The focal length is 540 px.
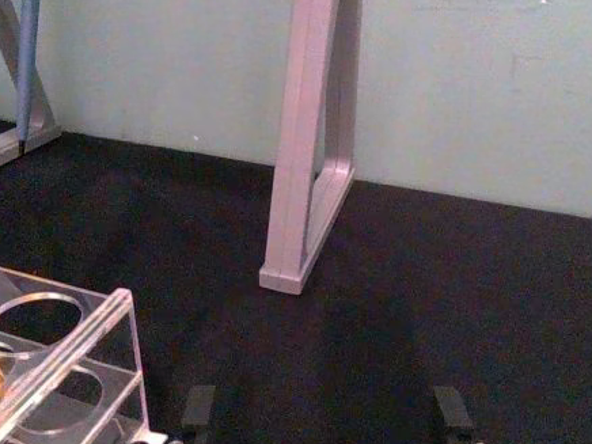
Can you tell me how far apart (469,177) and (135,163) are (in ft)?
0.916

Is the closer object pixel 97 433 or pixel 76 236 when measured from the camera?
pixel 97 433

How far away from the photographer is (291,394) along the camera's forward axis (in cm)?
24.6

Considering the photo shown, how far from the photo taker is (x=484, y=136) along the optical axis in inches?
16.34

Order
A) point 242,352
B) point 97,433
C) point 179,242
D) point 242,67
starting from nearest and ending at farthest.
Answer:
point 97,433 → point 242,352 → point 179,242 → point 242,67

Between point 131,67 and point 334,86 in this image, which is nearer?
point 334,86

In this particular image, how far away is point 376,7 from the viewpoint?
0.394m

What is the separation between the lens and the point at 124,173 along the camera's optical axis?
0.441 m

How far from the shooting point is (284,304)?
11.93 inches

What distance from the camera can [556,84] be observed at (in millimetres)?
385

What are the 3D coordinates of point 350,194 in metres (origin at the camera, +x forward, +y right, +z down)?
(0.425, 0.044, -0.021)

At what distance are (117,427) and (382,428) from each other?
0.368 ft

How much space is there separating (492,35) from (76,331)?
1.128 feet

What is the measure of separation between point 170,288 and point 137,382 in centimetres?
11.0

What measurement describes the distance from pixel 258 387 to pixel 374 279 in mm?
112

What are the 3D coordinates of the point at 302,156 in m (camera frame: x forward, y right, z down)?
(0.290, 0.003, -0.035)

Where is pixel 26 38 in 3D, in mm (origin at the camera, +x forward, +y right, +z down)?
(300, -150, -102)

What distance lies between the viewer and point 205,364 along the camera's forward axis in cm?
25.9

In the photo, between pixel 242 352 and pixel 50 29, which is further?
pixel 50 29

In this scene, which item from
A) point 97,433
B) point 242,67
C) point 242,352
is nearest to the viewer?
point 97,433

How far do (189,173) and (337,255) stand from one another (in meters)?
0.164

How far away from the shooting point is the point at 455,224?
15.49 inches

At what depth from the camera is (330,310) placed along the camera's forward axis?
0.300m
